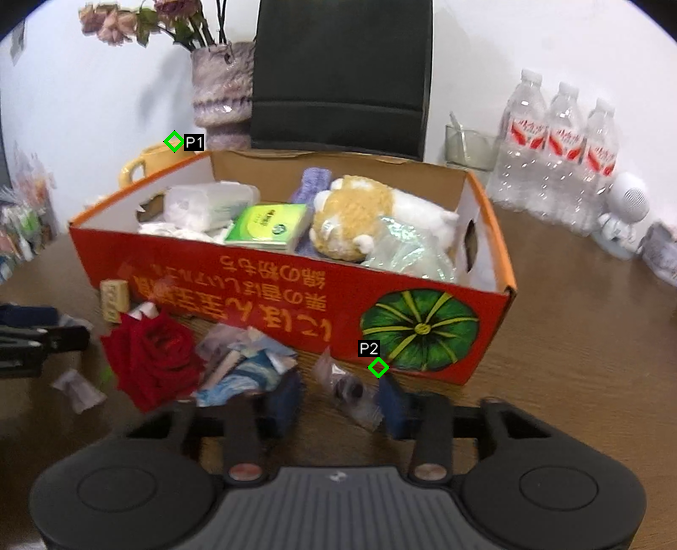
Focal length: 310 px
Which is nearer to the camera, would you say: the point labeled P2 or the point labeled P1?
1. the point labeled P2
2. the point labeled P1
1
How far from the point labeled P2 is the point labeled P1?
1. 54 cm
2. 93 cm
1
